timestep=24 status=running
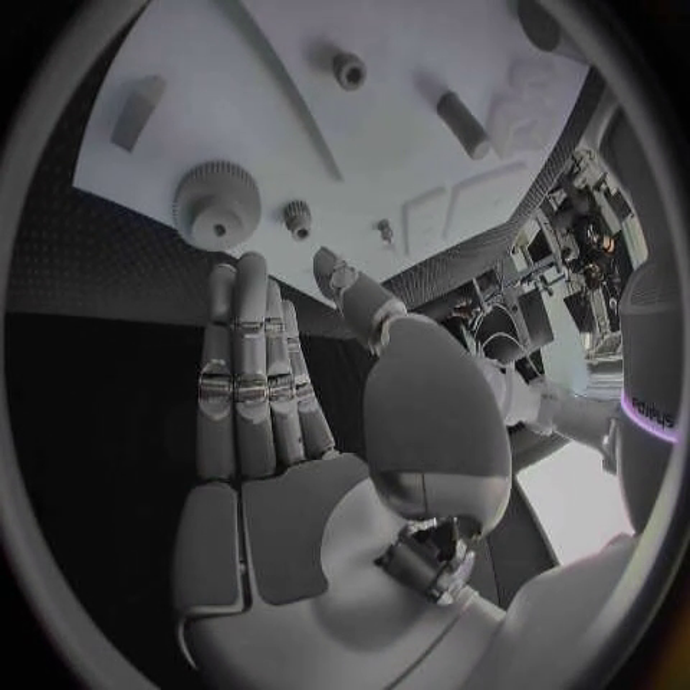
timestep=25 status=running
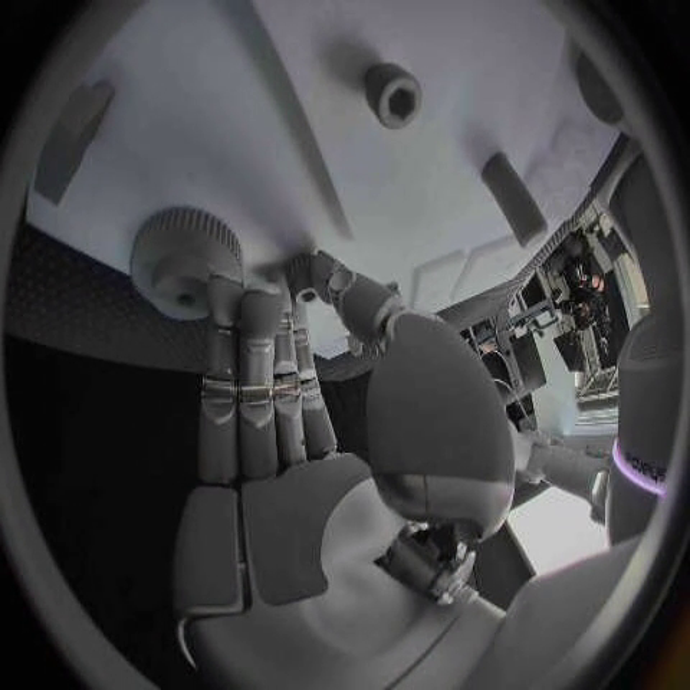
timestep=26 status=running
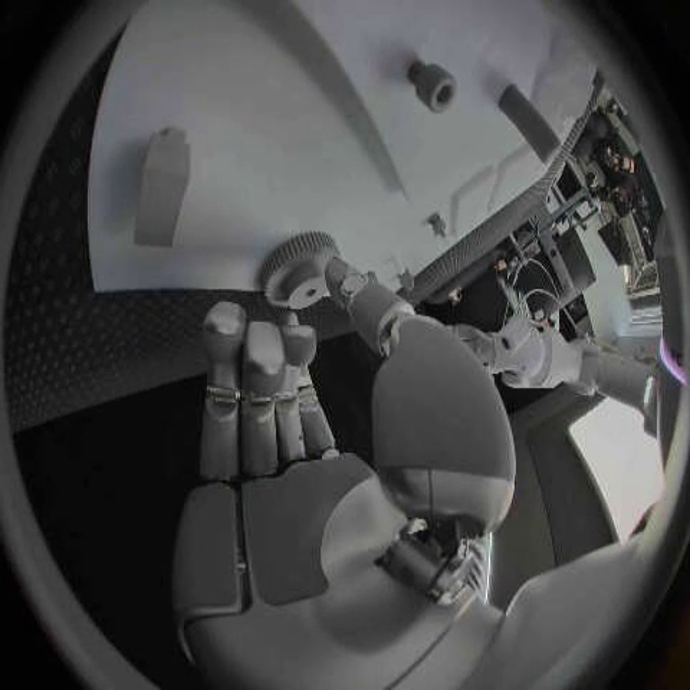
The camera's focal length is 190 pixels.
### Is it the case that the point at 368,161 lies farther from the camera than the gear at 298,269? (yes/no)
no

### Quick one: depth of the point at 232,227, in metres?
The point at 232,227 is at a depth of 0.081 metres.

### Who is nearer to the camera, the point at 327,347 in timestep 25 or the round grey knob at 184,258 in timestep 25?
Comparing the point at 327,347 in timestep 25 and the round grey knob at 184,258 in timestep 25, the smaller distance from the camera belongs to the round grey knob at 184,258 in timestep 25.

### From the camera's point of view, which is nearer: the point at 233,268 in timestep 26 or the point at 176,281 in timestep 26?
Of the point at 233,268 in timestep 26 and the point at 176,281 in timestep 26, the camera is closer to the point at 176,281 in timestep 26.

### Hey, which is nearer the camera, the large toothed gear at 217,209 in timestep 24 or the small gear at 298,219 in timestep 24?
Measured from the camera, the closer of the large toothed gear at 217,209 in timestep 24 and the small gear at 298,219 in timestep 24 is the large toothed gear.

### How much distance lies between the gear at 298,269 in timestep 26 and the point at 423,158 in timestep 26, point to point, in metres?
The straight-line distance between the gear at 298,269 in timestep 26 and the point at 423,158 in timestep 26 is 0.092 metres.

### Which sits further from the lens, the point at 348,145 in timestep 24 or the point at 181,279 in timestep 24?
Between the point at 181,279 in timestep 24 and the point at 348,145 in timestep 24, the one lying at greater depth is the point at 181,279 in timestep 24.

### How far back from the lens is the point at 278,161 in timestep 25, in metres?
In camera coordinates, the point at 278,161 in timestep 25 has a depth of 0.061 metres.

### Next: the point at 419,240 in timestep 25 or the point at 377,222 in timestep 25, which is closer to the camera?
Comparing the point at 419,240 in timestep 25 and the point at 377,222 in timestep 25, the smaller distance from the camera belongs to the point at 377,222 in timestep 25.

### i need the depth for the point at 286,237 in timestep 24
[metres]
The estimated depth of the point at 286,237 in timestep 24 from the camera is 0.168 metres.

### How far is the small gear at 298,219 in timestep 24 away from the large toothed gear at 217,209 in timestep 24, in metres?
The 3D distance between the small gear at 298,219 in timestep 24 and the large toothed gear at 217,209 in timestep 24 comes to 0.060 metres.

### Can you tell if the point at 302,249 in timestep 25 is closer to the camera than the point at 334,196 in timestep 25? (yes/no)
no

